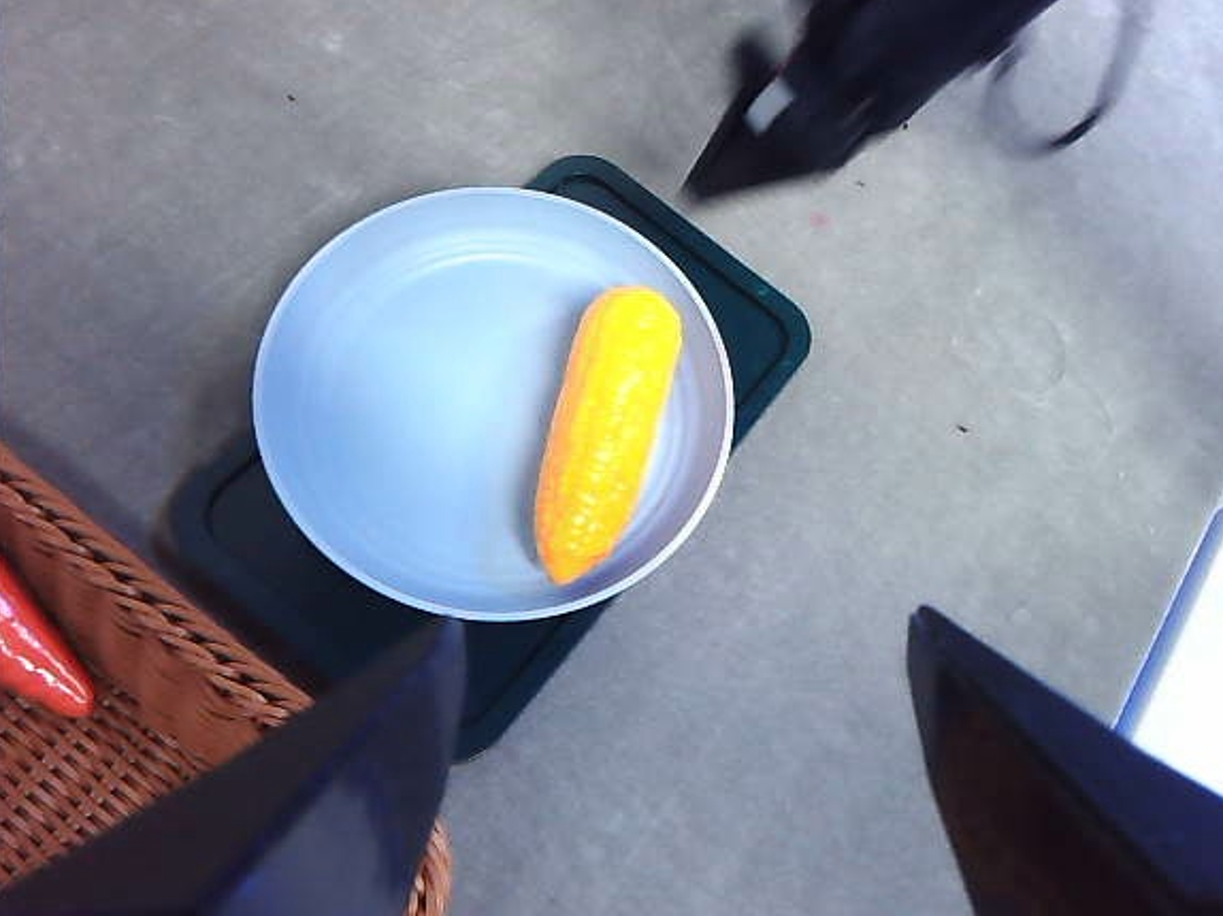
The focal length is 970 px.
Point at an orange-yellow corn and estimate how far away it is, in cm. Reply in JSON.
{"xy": [606, 429], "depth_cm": 41.4}
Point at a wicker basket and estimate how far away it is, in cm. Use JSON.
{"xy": [99, 748], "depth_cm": 35.4}
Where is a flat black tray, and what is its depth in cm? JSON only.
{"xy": [748, 301], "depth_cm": 49.7}
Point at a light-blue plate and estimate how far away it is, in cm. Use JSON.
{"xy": [399, 384], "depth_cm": 44.2}
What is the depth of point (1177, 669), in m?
0.462
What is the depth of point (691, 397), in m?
0.450
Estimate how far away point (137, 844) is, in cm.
7.4
